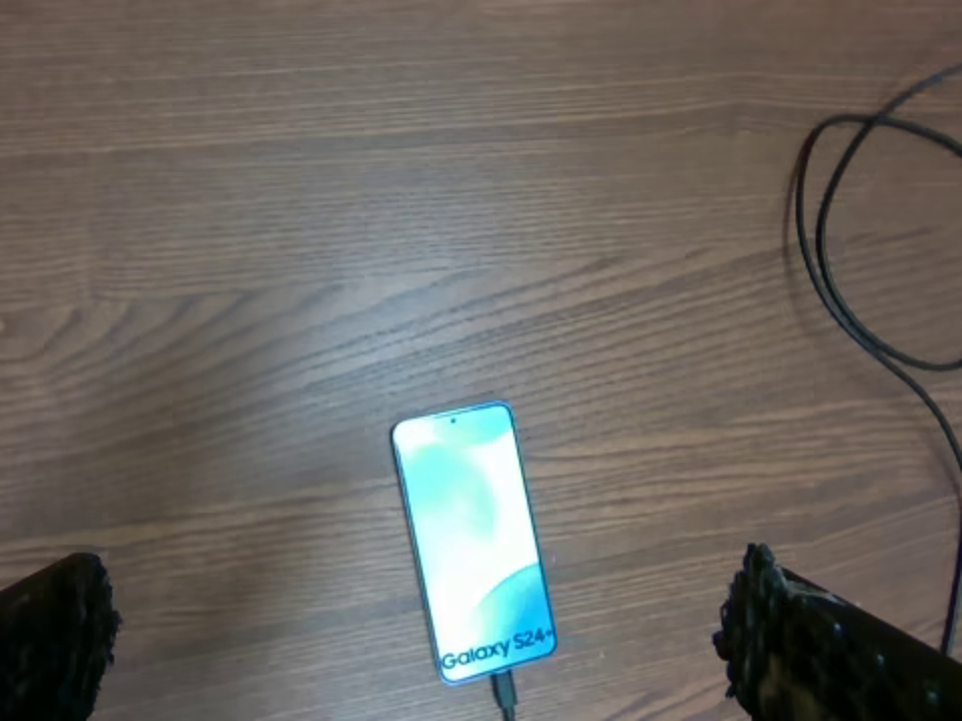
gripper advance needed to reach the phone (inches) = 9.4
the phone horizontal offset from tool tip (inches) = 1.0 right
